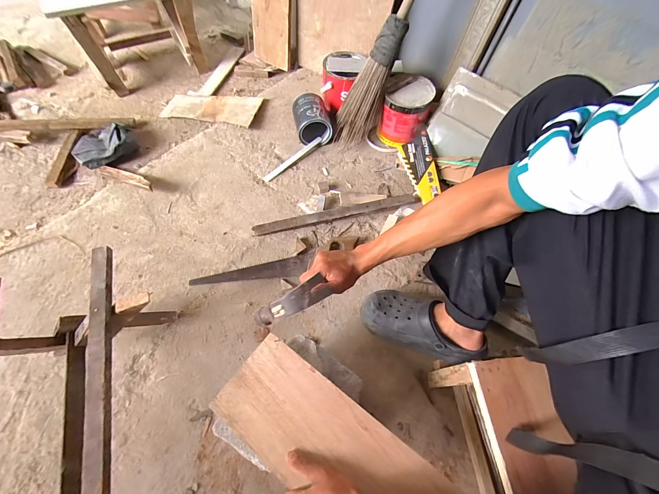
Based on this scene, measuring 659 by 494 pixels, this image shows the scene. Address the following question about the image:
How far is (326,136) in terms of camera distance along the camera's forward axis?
3.037 feet

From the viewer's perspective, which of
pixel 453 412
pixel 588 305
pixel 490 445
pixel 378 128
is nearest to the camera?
pixel 588 305

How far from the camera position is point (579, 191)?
288mm

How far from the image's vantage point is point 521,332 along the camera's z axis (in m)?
0.681

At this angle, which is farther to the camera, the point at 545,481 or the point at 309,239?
the point at 309,239

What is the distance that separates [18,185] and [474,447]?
1391 mm

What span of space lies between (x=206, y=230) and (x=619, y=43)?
1.087 meters

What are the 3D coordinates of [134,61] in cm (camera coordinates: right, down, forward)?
(-78.7, -74.8, 117.2)

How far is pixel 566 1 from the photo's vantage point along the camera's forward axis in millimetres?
678

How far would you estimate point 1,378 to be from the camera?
1.986 ft

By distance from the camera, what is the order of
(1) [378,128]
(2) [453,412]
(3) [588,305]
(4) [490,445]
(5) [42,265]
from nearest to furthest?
(3) [588,305]
(4) [490,445]
(2) [453,412]
(5) [42,265]
(1) [378,128]

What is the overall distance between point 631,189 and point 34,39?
194.2 cm

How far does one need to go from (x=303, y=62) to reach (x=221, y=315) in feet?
3.412

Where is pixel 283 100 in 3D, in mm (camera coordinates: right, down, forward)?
(-166, -534, 1059)

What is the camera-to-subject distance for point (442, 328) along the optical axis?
591mm

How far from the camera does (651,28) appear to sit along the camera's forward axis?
635 mm

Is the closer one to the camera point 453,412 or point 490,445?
point 490,445

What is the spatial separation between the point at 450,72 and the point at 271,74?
67.8 cm

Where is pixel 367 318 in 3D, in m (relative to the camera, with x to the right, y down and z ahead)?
(0.085, 0.160, 0.647)

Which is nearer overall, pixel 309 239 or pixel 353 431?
pixel 353 431

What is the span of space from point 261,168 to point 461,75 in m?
0.639

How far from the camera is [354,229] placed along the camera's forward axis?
814 mm

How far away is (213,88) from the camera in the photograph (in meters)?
1.115
